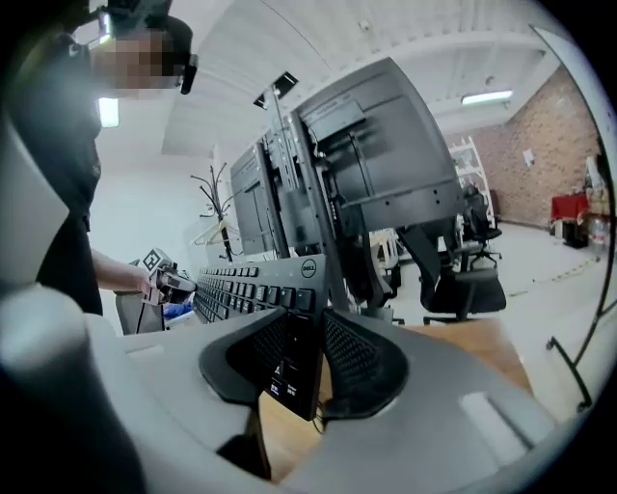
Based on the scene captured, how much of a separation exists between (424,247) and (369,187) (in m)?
0.753

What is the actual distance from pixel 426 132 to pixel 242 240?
1.077 meters

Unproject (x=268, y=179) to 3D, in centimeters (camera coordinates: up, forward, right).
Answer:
(26.7, 56.5, -16.7)

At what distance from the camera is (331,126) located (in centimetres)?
40.2

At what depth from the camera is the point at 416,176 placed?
0.358 metres

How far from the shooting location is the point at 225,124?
1.619 meters

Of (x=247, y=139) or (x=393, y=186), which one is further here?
(x=247, y=139)

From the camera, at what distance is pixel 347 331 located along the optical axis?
0.072 m

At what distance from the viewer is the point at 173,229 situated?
148.2 centimetres

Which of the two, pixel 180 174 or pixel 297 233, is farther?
pixel 180 174

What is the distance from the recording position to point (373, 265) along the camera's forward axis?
3.056 ft

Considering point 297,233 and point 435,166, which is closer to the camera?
point 435,166

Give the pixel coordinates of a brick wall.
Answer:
[541,163]

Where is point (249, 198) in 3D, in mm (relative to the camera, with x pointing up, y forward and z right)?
(281, 833, -364)

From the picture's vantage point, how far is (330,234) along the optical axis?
0.446 metres

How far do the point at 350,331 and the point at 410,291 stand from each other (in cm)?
247.9

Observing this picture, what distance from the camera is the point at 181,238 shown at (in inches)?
61.16

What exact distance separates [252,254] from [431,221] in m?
0.897
